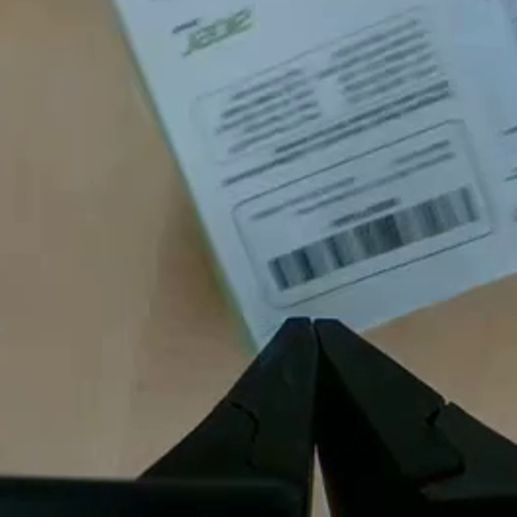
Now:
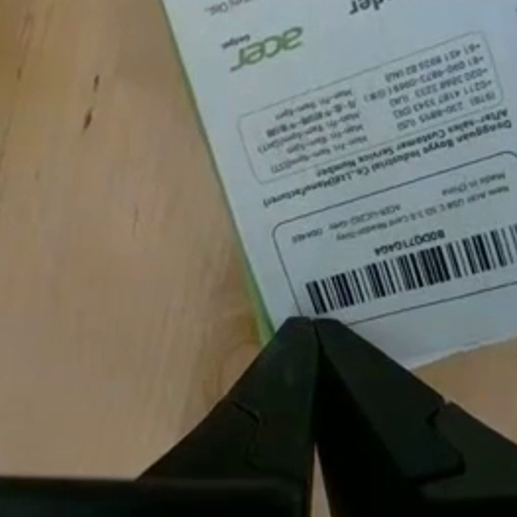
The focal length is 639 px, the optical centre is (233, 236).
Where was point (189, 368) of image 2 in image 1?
[166, 200]
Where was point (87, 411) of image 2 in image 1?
[72, 256]
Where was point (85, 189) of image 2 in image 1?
[39, 32]
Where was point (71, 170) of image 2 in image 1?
[22, 13]
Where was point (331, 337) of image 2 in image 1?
on the gripper
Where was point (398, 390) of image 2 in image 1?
on the gripper
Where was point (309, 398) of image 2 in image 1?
on the gripper
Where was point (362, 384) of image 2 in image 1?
on the gripper
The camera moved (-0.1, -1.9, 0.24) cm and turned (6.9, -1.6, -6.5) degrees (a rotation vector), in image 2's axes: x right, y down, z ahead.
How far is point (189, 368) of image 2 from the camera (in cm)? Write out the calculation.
Same point in image 1: (166, 200)
Lens distortion: small
Corrected for the turn = (166, 200) rotated by (-6.9, 1.6, 6.5) degrees = (184, 271)
Disparity in y = 271 − 368 = -97 px
Pixels from centre = 271 − 236 = 35 px
Depth = (focal length × move down − pixels from centre × move ahead) / disparity = (639 × (-1.9) − 35 × 0.24) / (-97) = (-1214.1 − 8.4) / (-97) = -1222.5 / (-97) = 12.6 cm
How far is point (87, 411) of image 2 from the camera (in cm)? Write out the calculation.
Same point in image 1: (72, 256)
Lens distortion: small
Corrected for the turn = (72, 256) rotated by (-6.9, 1.6, 6.5) degrees = (84, 316)
Disparity in y = 316 − 411 = -95 px
Pixels from centre = 316 − 236 = 80 px
Depth = (focal length × move down − pixels from centre × move ahead) / disparity = (639 × (-1.9) − 80 × 0.24) / (-95) = (-1214.1 − 19.2) / (-95) = -1233.3 / (-95) = 13.0 cm
